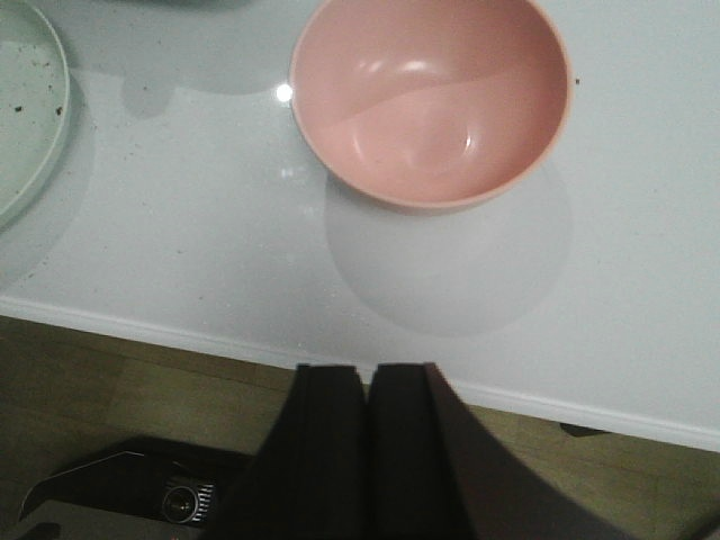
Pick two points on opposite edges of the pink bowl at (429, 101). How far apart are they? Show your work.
Physical size ~ 13.0 cm
Edge pixels: (293, 104), (568, 104)
Size in the image = 568 - 293 = 275 px
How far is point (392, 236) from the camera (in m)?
0.31
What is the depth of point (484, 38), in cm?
30.9
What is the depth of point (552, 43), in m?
0.27
